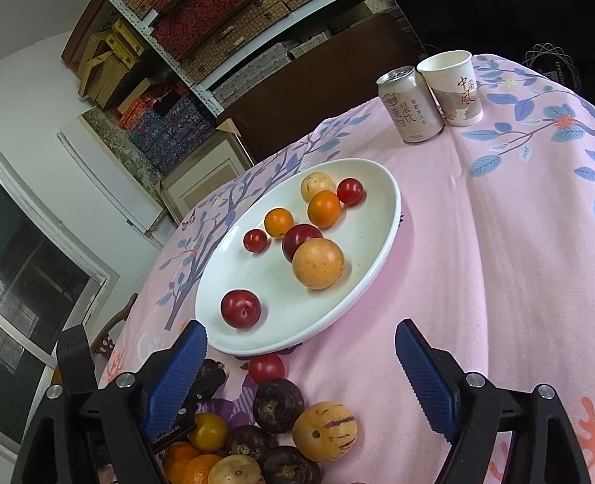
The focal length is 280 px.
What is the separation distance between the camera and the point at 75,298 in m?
1.235

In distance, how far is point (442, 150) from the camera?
27.7 cm

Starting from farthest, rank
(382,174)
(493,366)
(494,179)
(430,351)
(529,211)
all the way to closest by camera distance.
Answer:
(382,174) → (494,179) → (529,211) → (493,366) → (430,351)

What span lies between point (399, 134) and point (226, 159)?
1.023 m

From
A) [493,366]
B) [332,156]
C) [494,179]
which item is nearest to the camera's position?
[493,366]

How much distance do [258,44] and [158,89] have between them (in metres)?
0.819

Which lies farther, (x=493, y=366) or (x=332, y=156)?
(x=332, y=156)

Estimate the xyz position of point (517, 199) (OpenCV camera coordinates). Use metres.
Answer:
(0.175, -0.036, 0.169)

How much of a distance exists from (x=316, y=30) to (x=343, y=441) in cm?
131.5

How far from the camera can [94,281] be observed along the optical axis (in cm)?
118.6

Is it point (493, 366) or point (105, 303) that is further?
point (105, 303)

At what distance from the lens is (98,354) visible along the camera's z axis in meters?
0.930

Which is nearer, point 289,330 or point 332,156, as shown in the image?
point 289,330

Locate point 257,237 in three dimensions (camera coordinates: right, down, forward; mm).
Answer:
(-49, -6, 342)

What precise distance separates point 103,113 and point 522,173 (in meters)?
1.896

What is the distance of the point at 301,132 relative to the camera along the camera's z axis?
3.684ft

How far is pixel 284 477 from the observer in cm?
12.9

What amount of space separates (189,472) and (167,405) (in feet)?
0.452

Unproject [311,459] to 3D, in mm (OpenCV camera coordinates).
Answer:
(8, 130, 129)

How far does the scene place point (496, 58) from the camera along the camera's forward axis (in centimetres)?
31.9

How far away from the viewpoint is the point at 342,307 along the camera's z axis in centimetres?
18.0

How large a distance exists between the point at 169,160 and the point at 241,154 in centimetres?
58.1

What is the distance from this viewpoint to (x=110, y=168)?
50.29 inches
